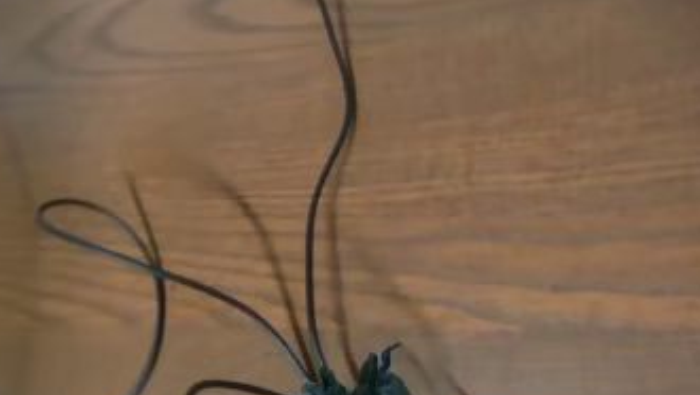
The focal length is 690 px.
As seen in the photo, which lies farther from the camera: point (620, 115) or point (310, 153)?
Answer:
point (310, 153)
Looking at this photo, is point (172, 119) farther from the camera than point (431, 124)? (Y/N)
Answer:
Y
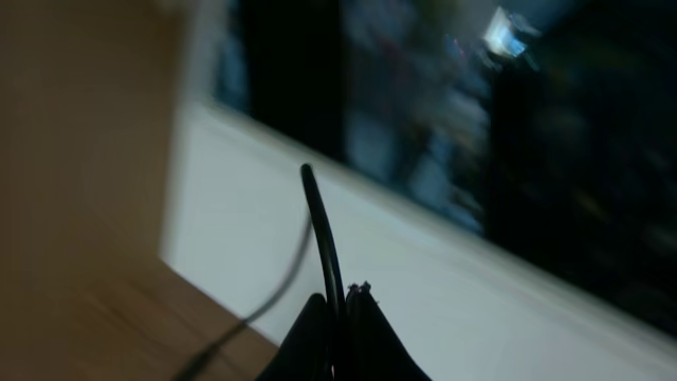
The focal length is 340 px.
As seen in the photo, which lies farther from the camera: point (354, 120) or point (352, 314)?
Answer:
point (354, 120)
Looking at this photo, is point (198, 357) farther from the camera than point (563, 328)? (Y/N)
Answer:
Y
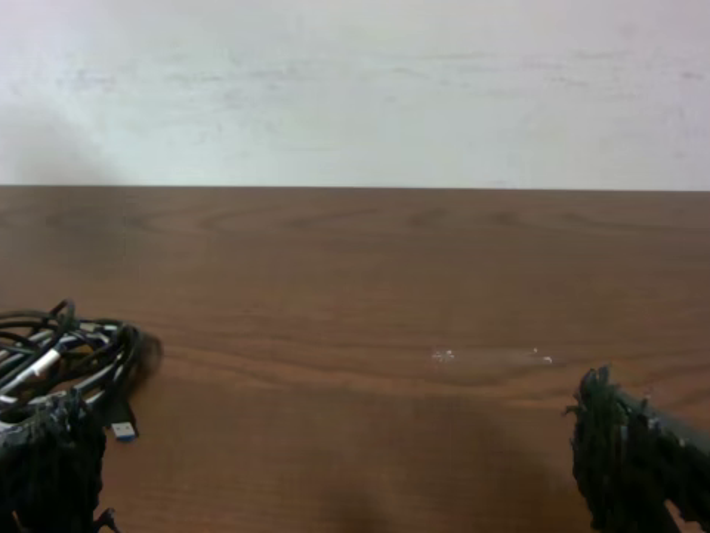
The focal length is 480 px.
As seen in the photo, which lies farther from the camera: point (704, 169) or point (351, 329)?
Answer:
point (704, 169)
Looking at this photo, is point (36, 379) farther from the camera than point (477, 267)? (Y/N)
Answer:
N
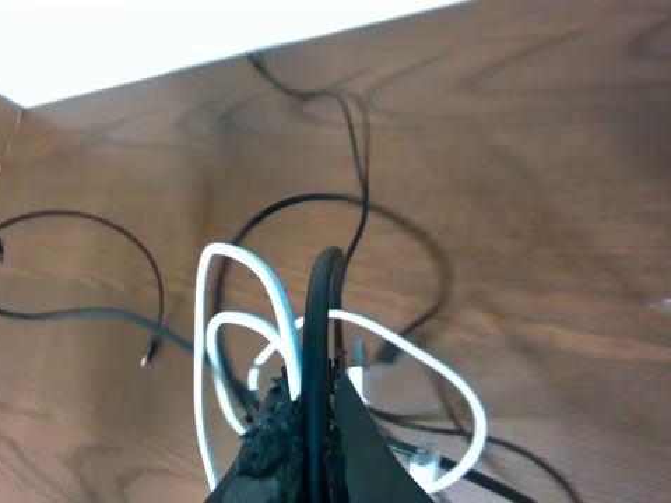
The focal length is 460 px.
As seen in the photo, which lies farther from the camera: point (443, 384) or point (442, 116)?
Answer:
point (442, 116)
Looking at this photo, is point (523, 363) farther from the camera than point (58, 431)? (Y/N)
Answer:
N
